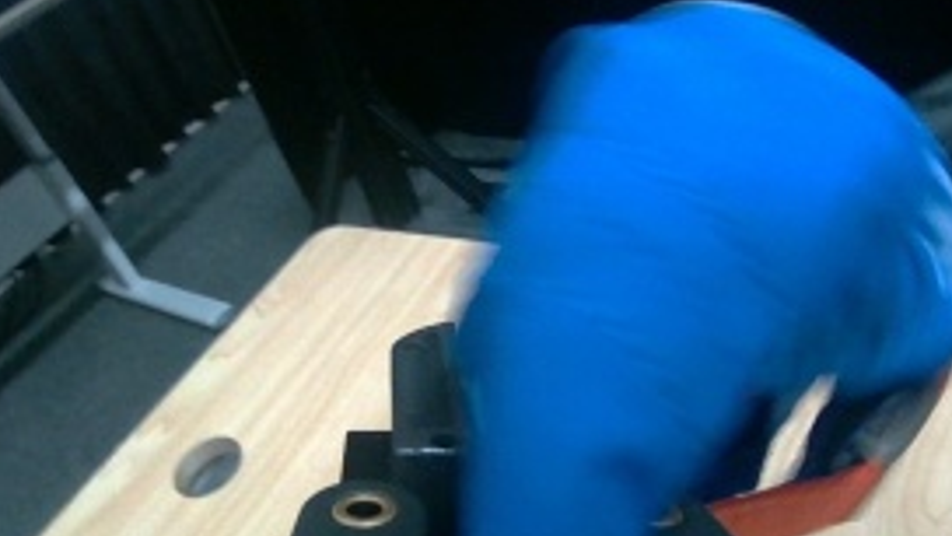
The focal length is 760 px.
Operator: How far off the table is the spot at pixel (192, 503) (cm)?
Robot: 0.0
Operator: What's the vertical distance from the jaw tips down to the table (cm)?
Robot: 26.0
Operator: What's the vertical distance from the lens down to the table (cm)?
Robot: 34.3
